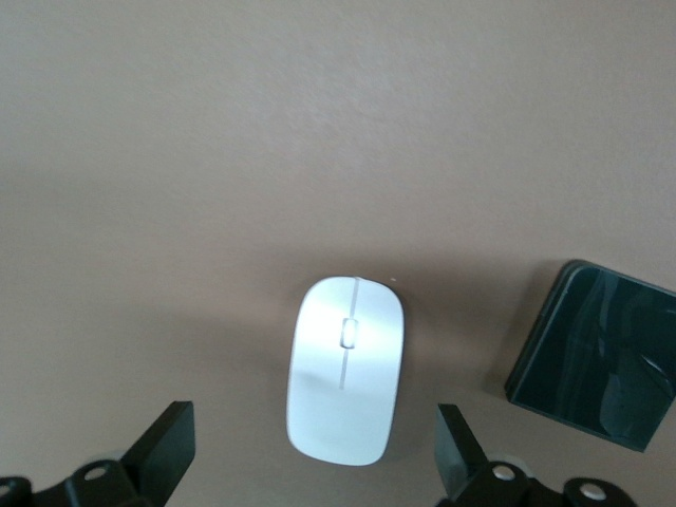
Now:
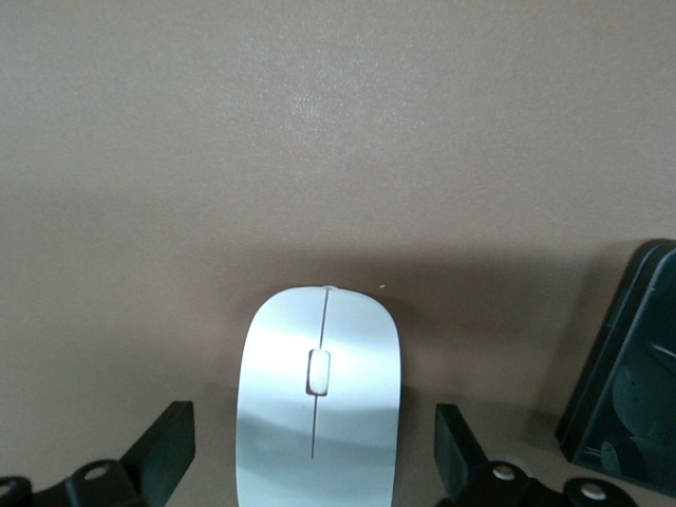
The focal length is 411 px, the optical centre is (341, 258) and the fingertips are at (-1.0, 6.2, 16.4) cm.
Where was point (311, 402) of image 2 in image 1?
[343, 353]
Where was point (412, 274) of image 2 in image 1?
[414, 272]
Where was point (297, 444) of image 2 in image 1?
[331, 384]
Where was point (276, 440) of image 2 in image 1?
[317, 382]
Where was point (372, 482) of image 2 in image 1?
[378, 416]
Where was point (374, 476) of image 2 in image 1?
[380, 409]
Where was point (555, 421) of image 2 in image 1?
[504, 378]
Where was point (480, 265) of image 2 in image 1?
[460, 269]
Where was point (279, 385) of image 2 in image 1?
[322, 344]
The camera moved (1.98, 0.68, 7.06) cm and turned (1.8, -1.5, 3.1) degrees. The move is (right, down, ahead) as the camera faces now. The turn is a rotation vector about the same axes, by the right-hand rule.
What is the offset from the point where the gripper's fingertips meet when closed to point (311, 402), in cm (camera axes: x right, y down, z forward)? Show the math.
In image 1: (343, 353)
Lens distortion: small
With the camera's turn undone = (343, 353) rotated by (-1.8, 1.5, -3.1) degrees = (359, 366)
Shift in x = 359 − 311 = 48 px
Pixels from centre = 359 − 341 = 18 px
Depth = (focal length × move right − pixels from centre × move ahead) / shift = (411 × 1.98 − 18 × 7.06) / 48 = (813.78 − 127.08) / 48 = 686.7 / 48 = 14.3 cm
Right of the camera = (x − centre x) × depth / focal length = (311 − 341) × 14.3 / 411 = -1.0 cm
Down from the camera = (y − centre y) × depth / focal length = (402 − 258) × 14.3 / 411 = 5.0 cm
From the fingertips = (right, down, depth) − fingertips = (-1.0, 5.0, 14.3) − (-1.0, 6.2, 16.4) = (0.0, -1.2, -2.1) cm
Between the fingers? maybe
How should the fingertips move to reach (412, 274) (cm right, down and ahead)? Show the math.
In image 1: (414, 272)
Lens distortion: small
With the camera's turn undone = (414, 272) rotated by (-1.8, 1.5, -3.1) degrees = (426, 281)
Shift in x = 426 − 412 = 14 px
Pixels from centre = 426 − 341 = 85 px
Depth = (focal length × move right − pixels from centre × move ahead) / shift = (411 × 1.98 − 85 × 7.06) / 14 = (813.78 − 600.1) / 14 = 213.68 / 14 = 15.3 cm
Right of the camera = (x − centre x) × depth / focal length = (412 − 341) × 15.3 / 411 = 2.6 cm
Down from the camera = (y − centre y) × depth / focal length = (274 − 258) × 15.3 / 411 = 0.6 cm
From the fingertips = (right, down, depth) − fingertips = (2.6, 0.6, 15.3) − (-1.0, 6.2, 16.4) = (3.6, -5.6, -1.1) cm
Between the fingers? no
